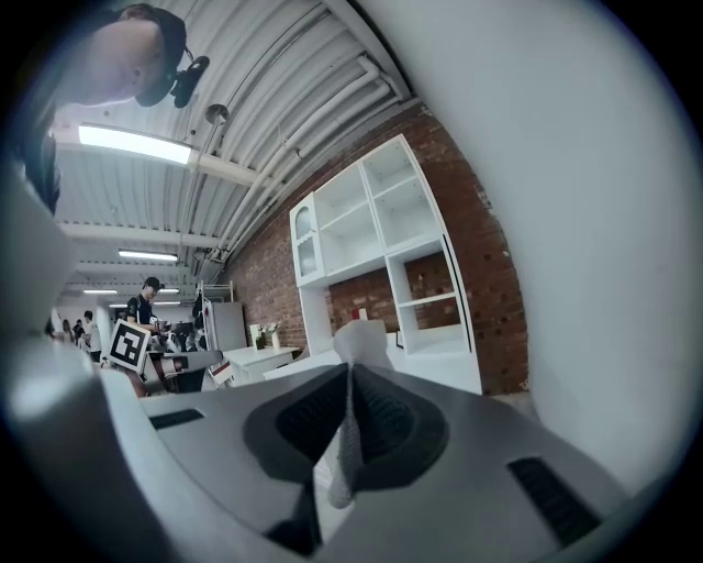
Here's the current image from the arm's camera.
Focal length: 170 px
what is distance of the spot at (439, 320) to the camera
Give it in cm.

As far as I can tell, the spot at (439, 320) is 90 cm from the camera.

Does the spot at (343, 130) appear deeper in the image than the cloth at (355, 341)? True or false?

True.

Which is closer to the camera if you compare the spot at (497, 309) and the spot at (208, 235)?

Of the spot at (497, 309) and the spot at (208, 235), the one in front from the camera's view is the spot at (497, 309).

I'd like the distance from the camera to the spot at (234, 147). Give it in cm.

From the lens, the spot at (234, 147) is about 132 cm away.

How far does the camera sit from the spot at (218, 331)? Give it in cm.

Looking through the camera, the spot at (218, 331) is about 205 cm away.

